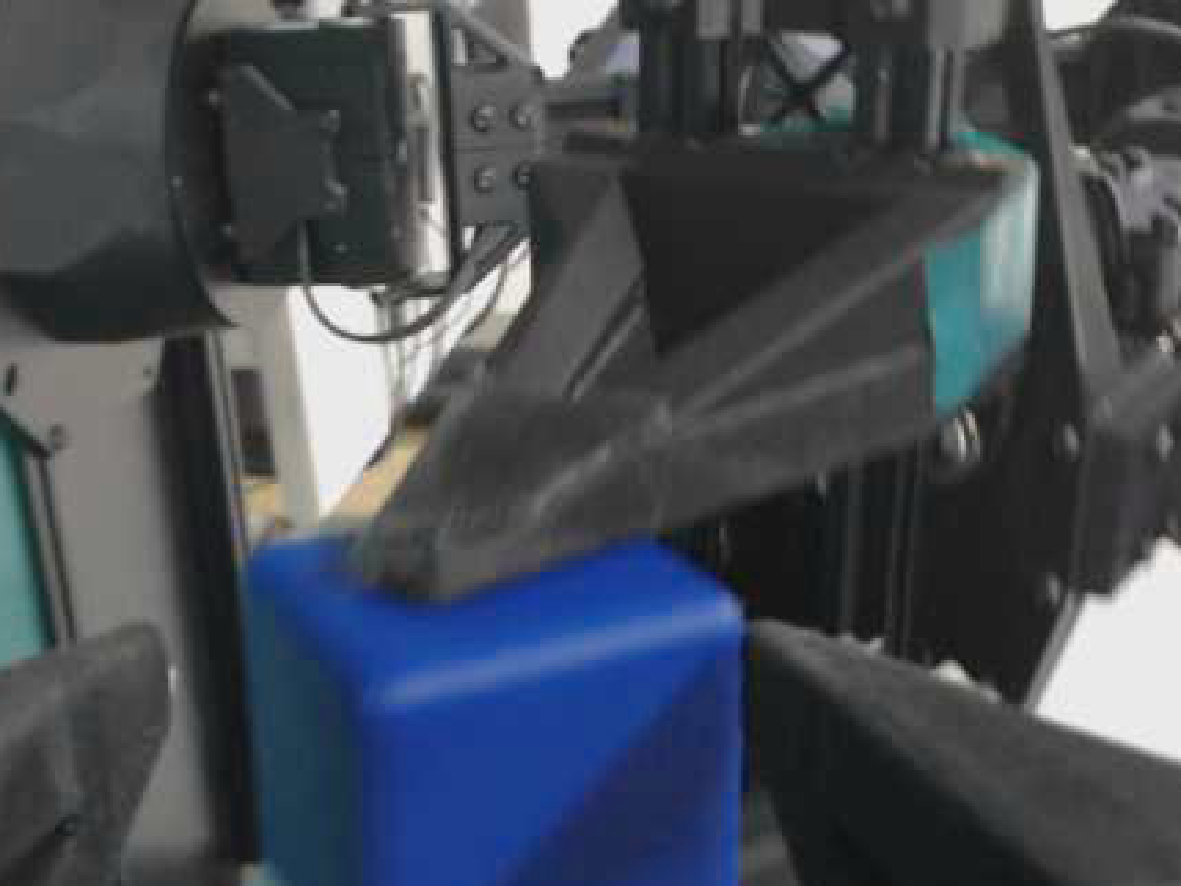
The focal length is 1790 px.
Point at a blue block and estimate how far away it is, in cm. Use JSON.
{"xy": [499, 771], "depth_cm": 16.3}
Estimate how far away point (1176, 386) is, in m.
0.252
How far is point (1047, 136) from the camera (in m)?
0.232
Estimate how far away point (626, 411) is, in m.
0.181
